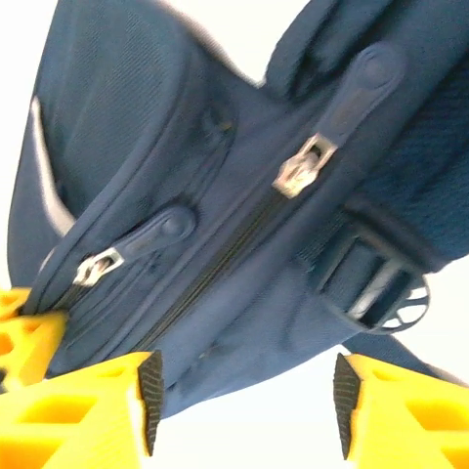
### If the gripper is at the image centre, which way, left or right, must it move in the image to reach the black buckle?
right

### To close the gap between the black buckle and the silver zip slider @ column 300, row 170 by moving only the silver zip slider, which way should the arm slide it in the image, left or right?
right

